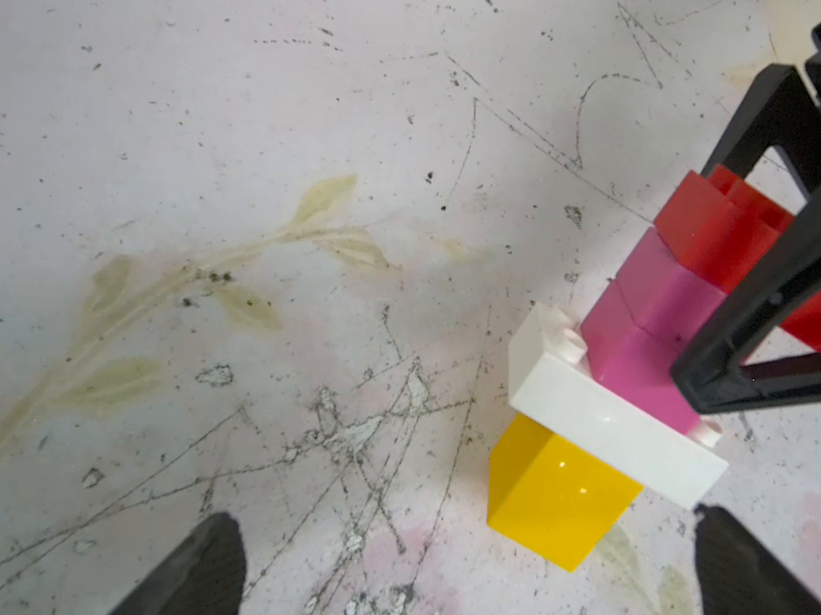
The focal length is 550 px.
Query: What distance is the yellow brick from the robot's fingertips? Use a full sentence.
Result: The distance from the fingertips to the yellow brick is 3.1 in.
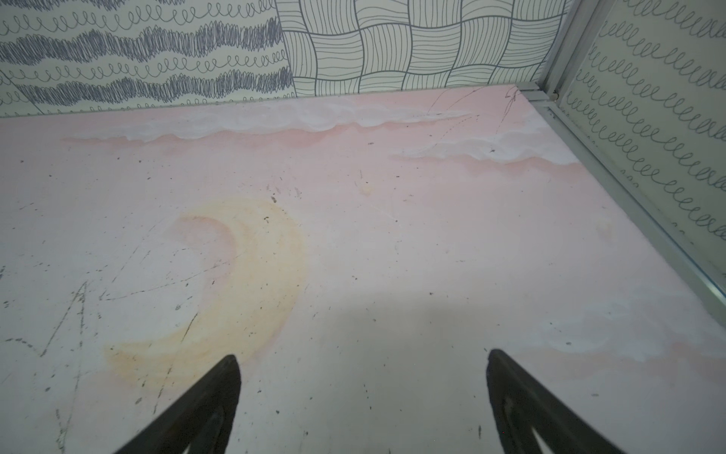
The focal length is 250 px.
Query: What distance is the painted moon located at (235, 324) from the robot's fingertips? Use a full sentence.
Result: The distance from the fingertips to the painted moon is 4.6 in.
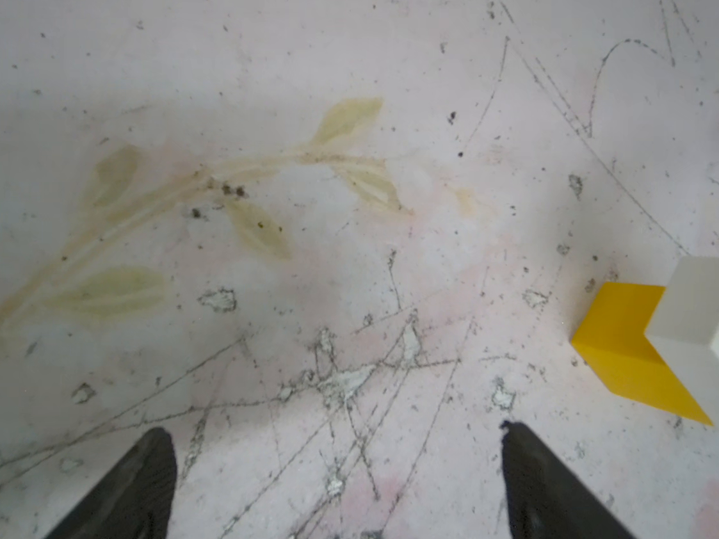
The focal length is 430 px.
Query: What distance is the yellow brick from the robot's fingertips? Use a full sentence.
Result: The distance from the fingertips to the yellow brick is 4.7 in.
